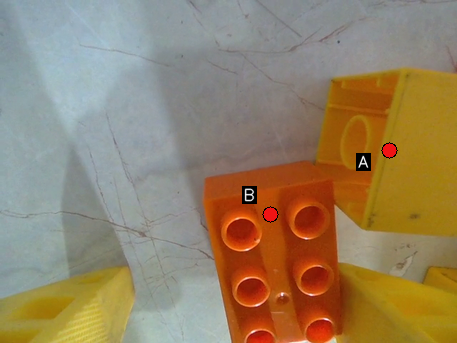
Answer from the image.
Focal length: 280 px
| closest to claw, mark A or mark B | mark B |
